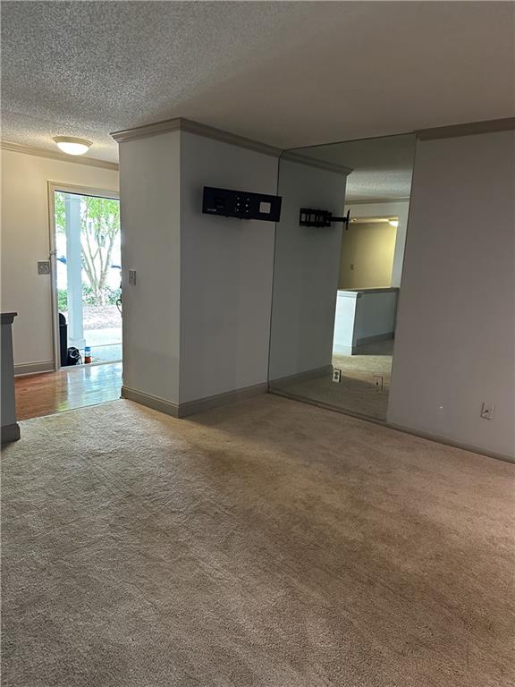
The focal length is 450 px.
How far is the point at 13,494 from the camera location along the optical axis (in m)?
2.60

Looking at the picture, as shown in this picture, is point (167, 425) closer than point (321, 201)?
Yes

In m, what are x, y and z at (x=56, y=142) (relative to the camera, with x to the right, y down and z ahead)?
(-1.89, -1.89, 4.23)

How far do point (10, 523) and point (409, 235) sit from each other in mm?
3339

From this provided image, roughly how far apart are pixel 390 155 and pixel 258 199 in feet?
4.01

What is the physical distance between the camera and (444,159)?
336cm

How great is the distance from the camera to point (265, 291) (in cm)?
449

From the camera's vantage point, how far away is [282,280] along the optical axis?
182 inches

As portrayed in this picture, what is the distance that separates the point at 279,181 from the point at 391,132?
1.19 meters

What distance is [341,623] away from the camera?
1.79 m

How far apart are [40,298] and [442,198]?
4.23 metres

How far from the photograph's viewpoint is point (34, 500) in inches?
100

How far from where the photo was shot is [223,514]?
2475 mm

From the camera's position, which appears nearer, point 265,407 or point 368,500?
point 368,500

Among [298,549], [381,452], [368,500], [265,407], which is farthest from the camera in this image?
[265,407]

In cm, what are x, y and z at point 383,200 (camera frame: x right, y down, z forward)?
(128, -145, 458)

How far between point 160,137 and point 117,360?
3.18m

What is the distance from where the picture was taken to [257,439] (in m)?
3.52

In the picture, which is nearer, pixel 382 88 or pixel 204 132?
pixel 382 88

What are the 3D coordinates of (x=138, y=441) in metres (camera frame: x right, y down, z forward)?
(-0.89, 0.73, 3.37)

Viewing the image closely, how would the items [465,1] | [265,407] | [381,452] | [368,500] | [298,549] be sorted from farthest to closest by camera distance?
[265,407] → [381,452] → [368,500] → [298,549] → [465,1]

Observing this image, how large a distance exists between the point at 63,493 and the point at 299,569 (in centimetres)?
145

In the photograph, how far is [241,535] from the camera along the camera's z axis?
7.55 ft
